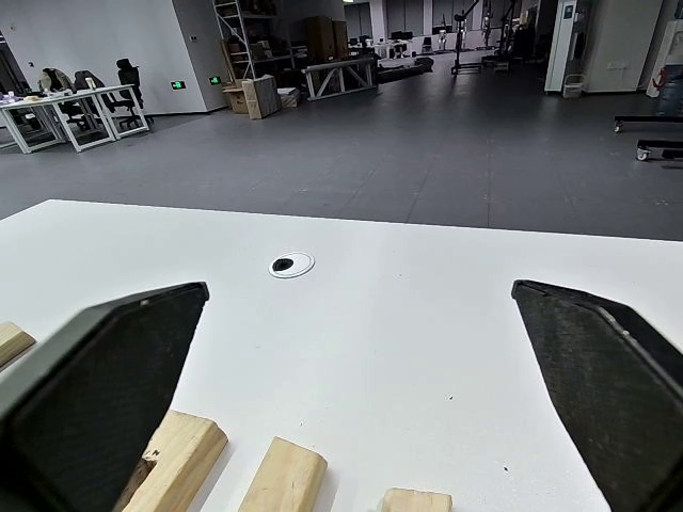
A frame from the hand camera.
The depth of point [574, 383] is 73 millimeters.
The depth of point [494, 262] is 368 millimeters.
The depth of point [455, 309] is 314 millimeters.
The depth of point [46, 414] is 47 millimeters.
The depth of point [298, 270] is 400 millimeters.
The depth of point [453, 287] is 341 millimeters.
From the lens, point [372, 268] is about 387 millimeters away.
